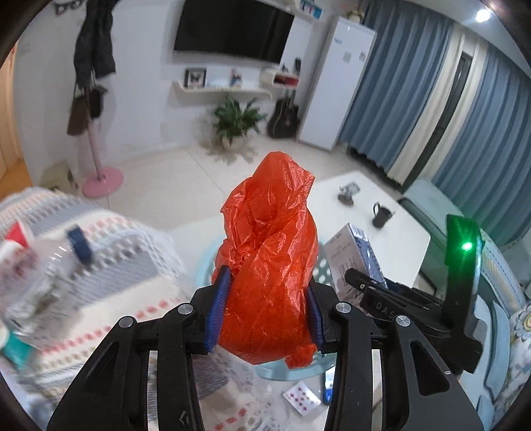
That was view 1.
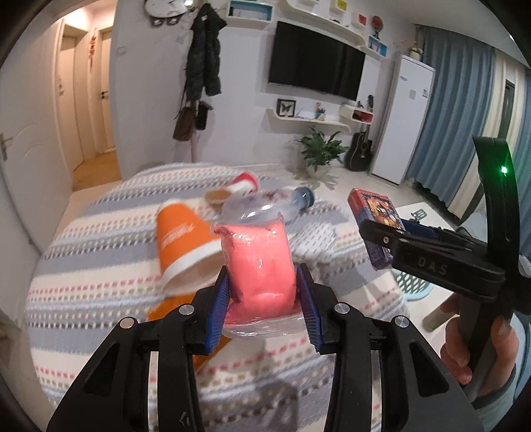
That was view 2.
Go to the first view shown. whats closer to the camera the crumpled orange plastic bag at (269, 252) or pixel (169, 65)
The crumpled orange plastic bag at (269, 252) is nearer.
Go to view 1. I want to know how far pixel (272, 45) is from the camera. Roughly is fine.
142 centimeters, roughly.
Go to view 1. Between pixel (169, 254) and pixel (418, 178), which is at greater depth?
Pixel (418, 178), it's more distant.
